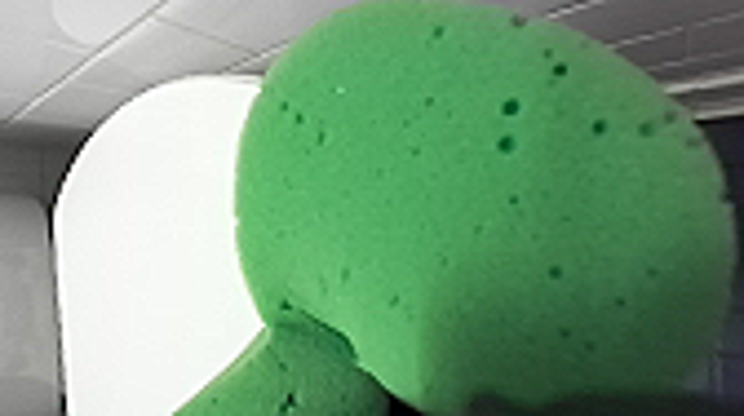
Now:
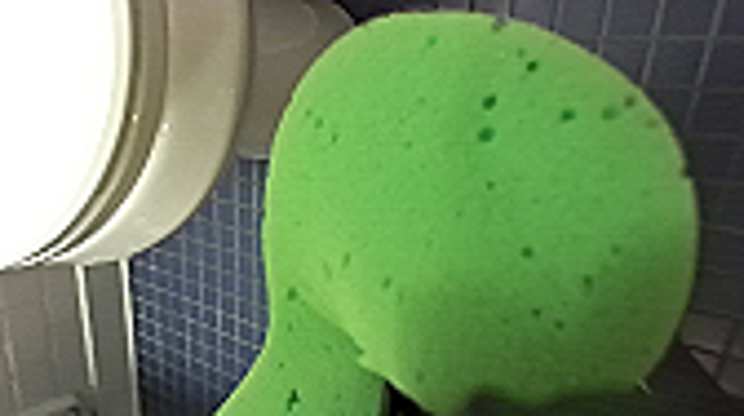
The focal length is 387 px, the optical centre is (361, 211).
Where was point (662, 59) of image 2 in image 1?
out of view
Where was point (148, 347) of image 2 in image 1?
out of view
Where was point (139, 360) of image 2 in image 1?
out of view
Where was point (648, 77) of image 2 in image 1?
out of view
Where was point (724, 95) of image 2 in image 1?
out of view
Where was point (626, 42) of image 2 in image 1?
out of view
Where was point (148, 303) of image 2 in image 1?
out of view
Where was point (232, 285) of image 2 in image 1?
out of view
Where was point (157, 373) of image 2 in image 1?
out of view
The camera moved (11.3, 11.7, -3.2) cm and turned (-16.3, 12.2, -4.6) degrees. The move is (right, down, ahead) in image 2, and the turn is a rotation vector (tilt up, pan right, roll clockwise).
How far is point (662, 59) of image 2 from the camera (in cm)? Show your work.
Same point in image 1: out of view, so can't triangulate
Depth ~ 43.9 cm
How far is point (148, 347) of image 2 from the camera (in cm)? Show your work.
Same point in image 1: out of view, so can't triangulate
Depth ~ 102.3 cm
